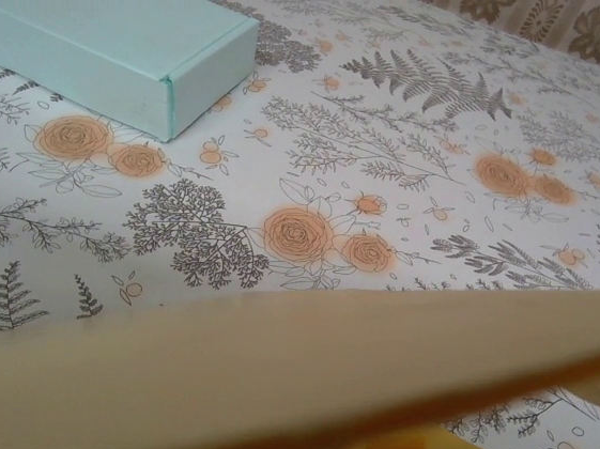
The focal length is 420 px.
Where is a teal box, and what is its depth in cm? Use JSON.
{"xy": [148, 63], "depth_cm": 23.6}
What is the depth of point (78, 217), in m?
0.217
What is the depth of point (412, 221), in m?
0.265
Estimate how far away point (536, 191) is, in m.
0.311
